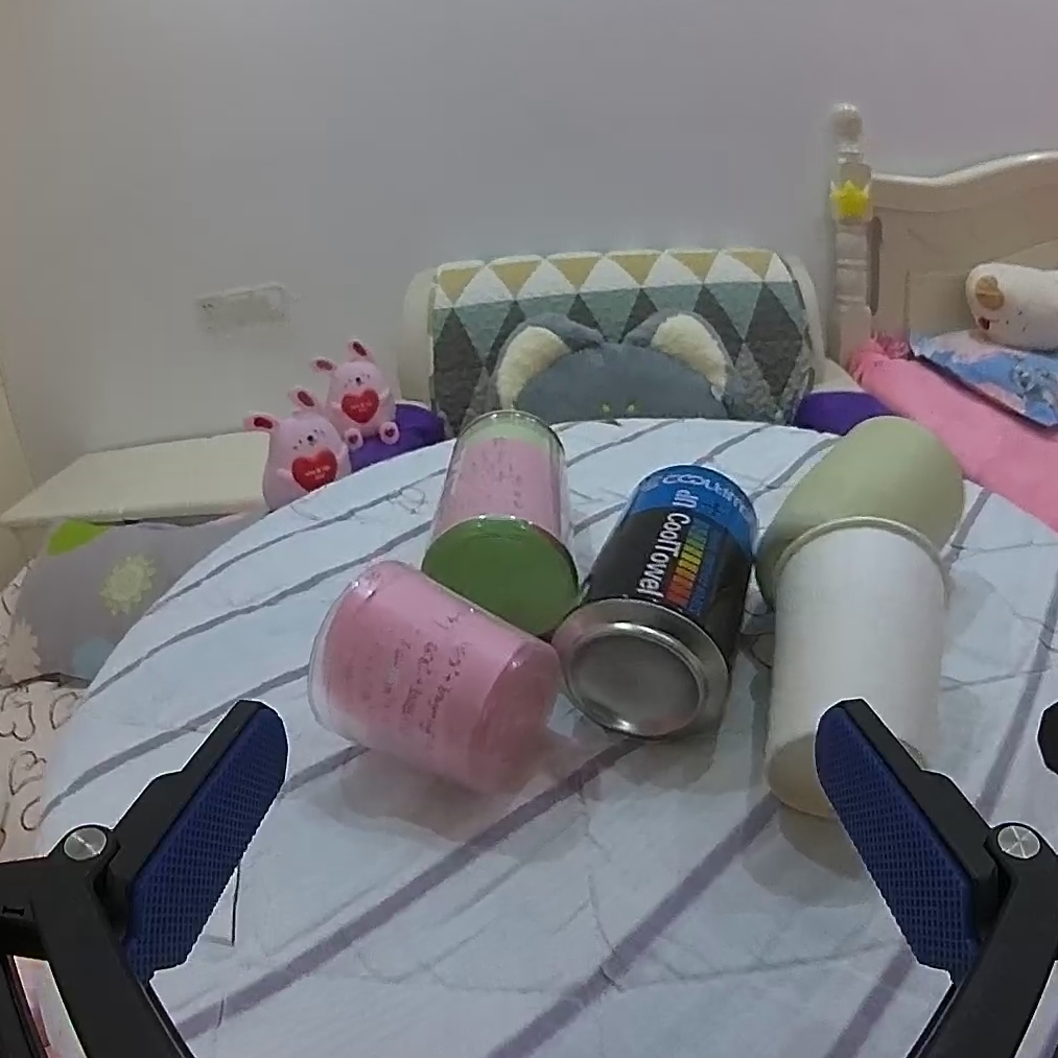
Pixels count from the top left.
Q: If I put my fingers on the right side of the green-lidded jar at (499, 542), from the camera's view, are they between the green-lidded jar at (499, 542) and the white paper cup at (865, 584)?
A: yes
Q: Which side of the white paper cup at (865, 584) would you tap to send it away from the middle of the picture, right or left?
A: left
